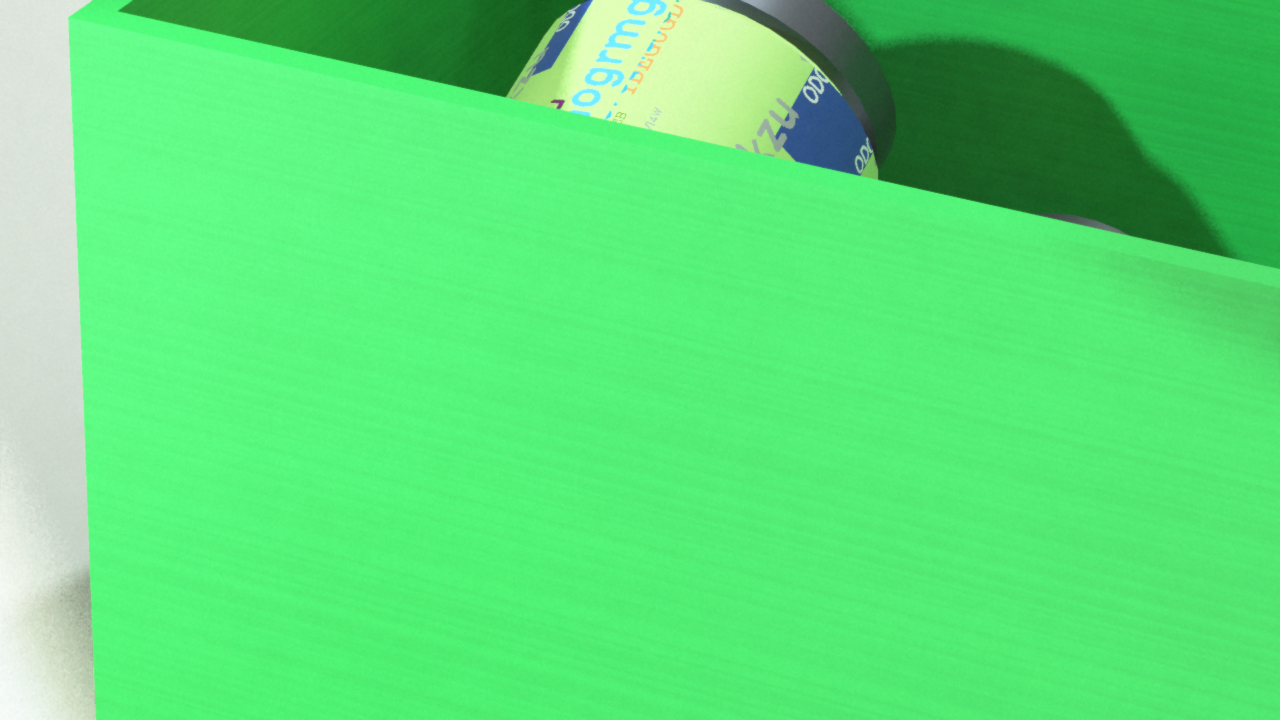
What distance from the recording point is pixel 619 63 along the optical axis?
2.843ft

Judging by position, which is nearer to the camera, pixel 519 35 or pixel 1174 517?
pixel 1174 517

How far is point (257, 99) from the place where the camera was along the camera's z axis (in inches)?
30.79

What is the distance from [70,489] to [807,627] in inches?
13.31

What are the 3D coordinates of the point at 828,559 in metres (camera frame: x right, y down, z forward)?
(0.035, 0.037, 0.773)

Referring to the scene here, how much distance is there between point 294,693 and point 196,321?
82 mm

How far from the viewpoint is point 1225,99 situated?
916 mm

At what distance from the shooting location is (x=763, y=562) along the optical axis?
780mm

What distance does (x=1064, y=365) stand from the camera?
734mm

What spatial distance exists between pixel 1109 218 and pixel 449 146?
0.22 meters

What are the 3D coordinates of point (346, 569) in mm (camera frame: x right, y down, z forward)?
(-57, 41, 822)

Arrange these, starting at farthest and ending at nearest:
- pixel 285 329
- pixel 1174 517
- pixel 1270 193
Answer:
pixel 1270 193 > pixel 285 329 > pixel 1174 517

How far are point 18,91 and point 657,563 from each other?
0.54m

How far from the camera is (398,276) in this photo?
786mm

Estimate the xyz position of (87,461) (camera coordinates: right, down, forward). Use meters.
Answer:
(-0.110, 0.020, 0.838)

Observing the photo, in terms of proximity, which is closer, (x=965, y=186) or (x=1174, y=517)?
(x=1174, y=517)

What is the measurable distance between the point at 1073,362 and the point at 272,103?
6.25 inches

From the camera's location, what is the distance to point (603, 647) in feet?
2.64

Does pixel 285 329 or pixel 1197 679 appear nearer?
pixel 1197 679

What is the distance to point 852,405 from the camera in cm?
75.6

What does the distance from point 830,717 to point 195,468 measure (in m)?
0.14

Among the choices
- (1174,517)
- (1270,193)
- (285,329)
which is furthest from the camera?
(1270,193)

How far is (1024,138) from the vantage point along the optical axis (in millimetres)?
941
